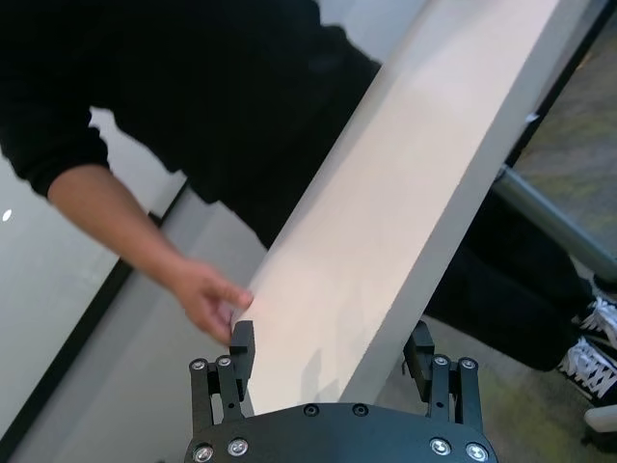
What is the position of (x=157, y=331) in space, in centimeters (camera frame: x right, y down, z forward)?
(-49.8, 32.6, 128.0)

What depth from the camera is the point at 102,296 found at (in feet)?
4.018

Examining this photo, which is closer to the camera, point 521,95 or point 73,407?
point 521,95

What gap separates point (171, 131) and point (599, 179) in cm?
118.9

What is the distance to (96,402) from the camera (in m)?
1.263

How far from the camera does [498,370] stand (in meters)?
1.036

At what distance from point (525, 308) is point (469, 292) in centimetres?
14.4

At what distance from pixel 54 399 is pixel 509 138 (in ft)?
4.954

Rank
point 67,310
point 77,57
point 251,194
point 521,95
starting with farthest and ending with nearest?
point 67,310 > point 251,194 > point 77,57 > point 521,95

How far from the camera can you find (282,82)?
51.8 cm

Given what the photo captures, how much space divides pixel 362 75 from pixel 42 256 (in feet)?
3.686

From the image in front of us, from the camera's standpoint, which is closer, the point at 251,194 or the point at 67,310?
the point at 251,194

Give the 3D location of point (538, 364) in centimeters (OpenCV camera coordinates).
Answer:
(49.5, 27.2, 79.2)

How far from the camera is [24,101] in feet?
1.615

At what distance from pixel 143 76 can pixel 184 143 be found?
102 millimetres

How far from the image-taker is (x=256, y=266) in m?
1.328

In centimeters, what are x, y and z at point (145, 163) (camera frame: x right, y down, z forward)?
(-50.7, -22.9, 120.1)

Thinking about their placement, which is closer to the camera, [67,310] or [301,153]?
[301,153]

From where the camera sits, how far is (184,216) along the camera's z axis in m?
1.250

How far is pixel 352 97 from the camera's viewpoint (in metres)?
0.570

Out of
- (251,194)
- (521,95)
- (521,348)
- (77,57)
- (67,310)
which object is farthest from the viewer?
(67,310)

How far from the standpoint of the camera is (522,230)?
724 mm

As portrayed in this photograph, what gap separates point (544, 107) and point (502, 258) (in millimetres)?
1066
